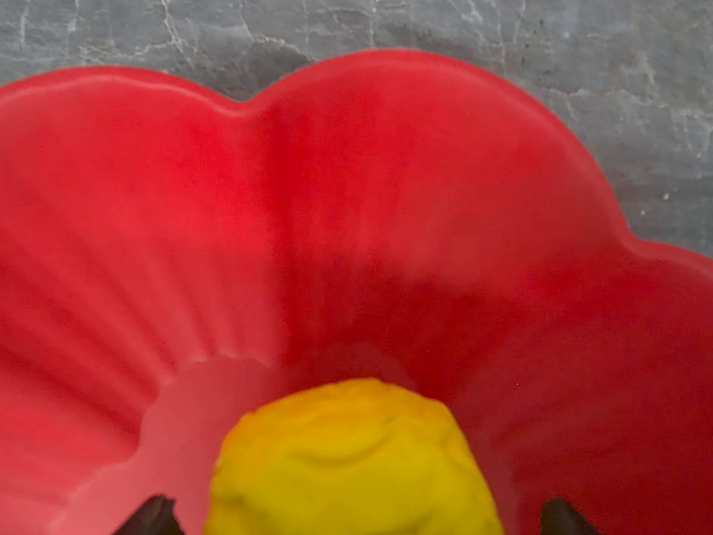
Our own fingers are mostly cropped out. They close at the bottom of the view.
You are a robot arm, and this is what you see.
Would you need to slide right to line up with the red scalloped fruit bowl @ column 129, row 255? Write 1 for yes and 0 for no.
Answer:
0
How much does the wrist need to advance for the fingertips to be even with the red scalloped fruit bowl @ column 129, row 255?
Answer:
3.9 cm.
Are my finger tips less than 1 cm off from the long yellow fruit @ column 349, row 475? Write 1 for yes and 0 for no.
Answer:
0
